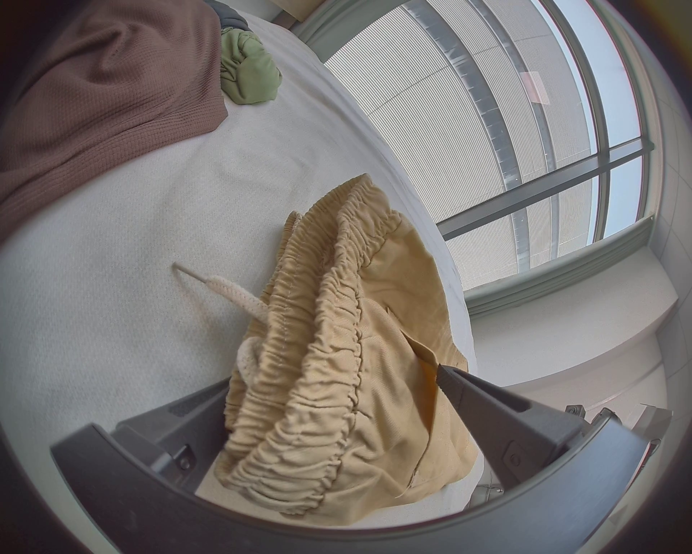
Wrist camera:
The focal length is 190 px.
Do you think the surface at column 467, row 230 or the surface at column 378, row 154 is closer to the camera?

The surface at column 378, row 154.

Do you think the surface at column 479, row 253 or the surface at column 226, row 253 is closer to the camera?

The surface at column 226, row 253.

Do you think the surface at column 440, row 178 or the surface at column 183, row 262 is closer to the camera?

The surface at column 183, row 262.

What distance separates the surface at column 467, row 230 from the surface at column 440, row 178?

429 millimetres.

